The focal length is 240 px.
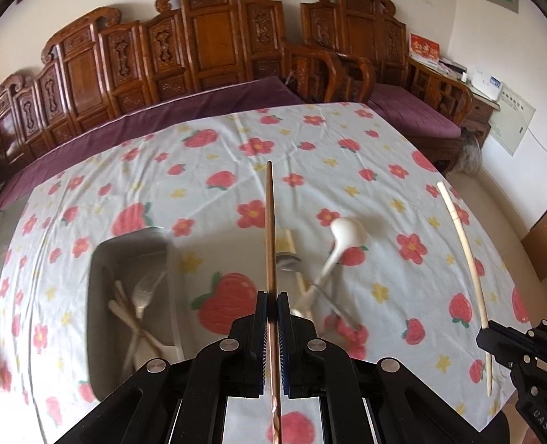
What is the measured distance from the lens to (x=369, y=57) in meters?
1.034

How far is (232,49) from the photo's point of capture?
0.903 metres

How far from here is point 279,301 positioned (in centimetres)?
10.9

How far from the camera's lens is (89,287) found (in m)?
0.213

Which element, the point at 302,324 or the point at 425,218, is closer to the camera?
the point at 302,324

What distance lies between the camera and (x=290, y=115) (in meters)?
0.548

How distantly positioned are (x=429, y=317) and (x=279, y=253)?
220 millimetres

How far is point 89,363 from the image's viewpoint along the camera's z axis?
0.156 metres

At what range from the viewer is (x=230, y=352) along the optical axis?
72mm

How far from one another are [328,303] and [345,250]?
0.079 m

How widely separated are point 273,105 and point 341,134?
432mm

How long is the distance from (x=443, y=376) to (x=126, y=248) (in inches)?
17.66

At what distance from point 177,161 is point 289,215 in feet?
0.853

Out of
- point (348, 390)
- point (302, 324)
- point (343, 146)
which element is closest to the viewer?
point (348, 390)

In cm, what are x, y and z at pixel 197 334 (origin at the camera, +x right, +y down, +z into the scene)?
(-8.6, 12.6, 23.6)

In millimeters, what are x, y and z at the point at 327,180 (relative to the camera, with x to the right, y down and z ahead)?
(92, -72, 391)

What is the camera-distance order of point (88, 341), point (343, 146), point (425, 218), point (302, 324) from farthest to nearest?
point (343, 146)
point (425, 218)
point (88, 341)
point (302, 324)

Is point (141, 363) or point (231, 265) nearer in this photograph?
point (141, 363)

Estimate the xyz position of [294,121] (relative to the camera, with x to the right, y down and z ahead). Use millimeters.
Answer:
(50, -242, 527)

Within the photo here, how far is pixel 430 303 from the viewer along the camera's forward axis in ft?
0.824

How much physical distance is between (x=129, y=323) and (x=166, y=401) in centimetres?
23.5

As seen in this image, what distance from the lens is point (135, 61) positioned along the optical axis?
31.25 inches
